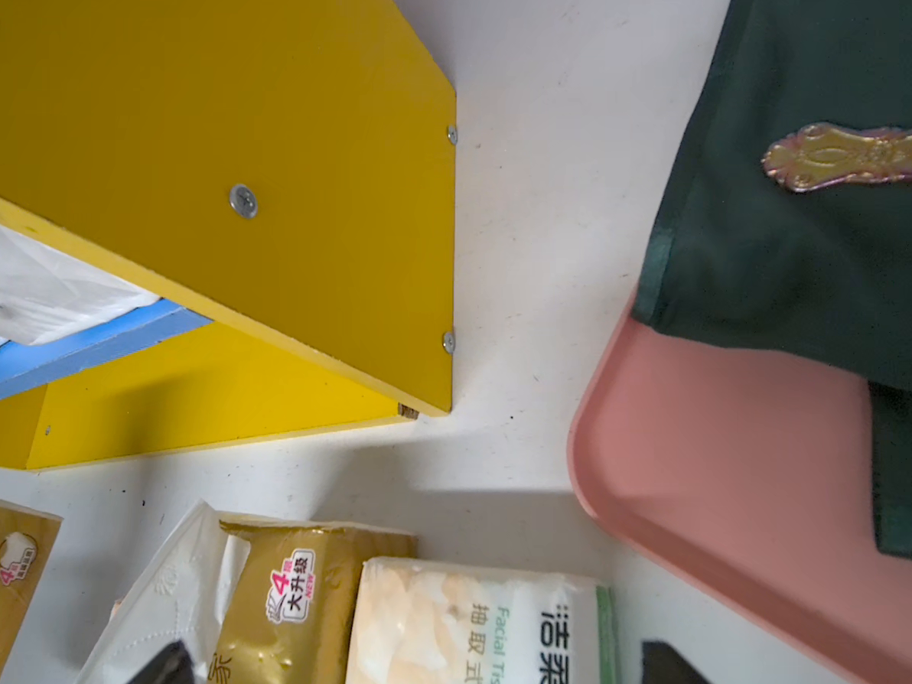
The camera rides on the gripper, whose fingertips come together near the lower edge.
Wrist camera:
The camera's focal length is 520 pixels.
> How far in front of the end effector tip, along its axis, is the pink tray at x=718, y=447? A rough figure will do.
approx. 10 cm
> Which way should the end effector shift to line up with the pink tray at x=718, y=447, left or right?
right
